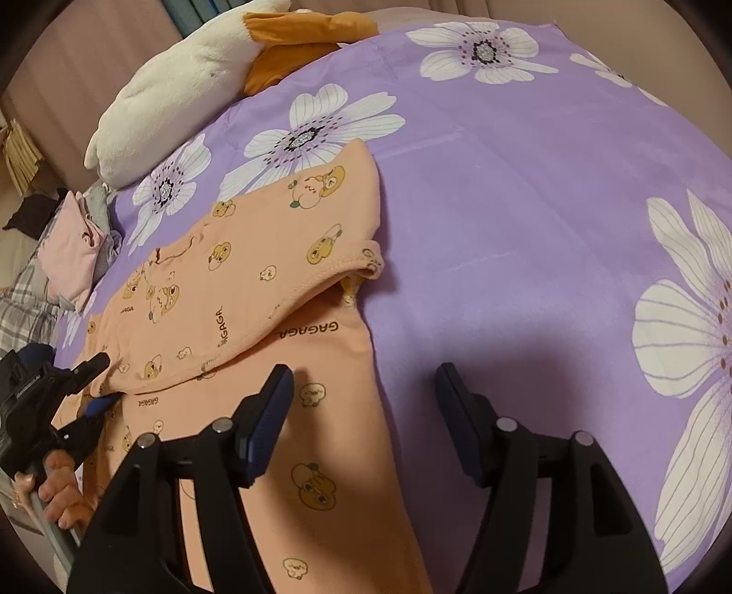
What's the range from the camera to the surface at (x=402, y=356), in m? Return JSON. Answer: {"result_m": 0.118}
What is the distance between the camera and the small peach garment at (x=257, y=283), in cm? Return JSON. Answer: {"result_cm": 16.4}
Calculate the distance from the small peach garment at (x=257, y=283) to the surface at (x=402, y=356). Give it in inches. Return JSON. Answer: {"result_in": 4.0}
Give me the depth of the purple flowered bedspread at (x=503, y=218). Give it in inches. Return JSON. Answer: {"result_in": 5.4}
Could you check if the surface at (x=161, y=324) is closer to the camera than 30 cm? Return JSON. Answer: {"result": true}
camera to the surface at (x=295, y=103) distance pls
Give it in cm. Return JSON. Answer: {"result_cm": 31.5}
